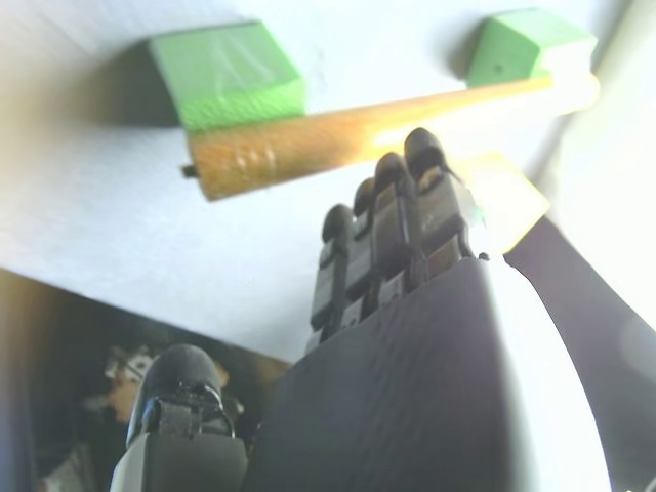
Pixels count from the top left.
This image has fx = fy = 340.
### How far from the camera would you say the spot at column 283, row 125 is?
The depth is 155 mm.

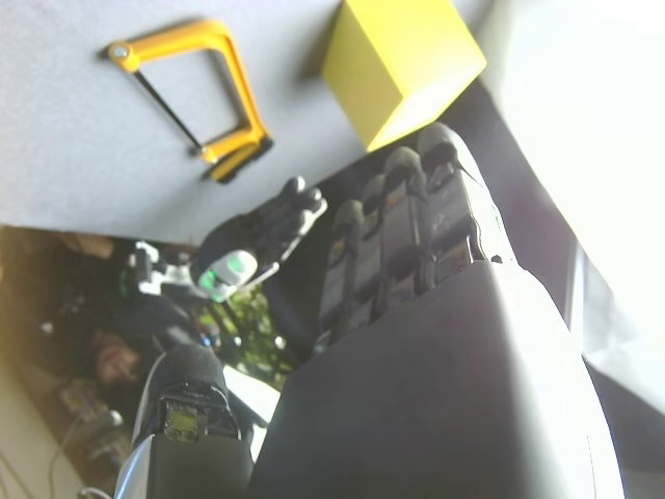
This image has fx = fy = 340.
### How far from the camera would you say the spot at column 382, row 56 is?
The depth is 280 mm.

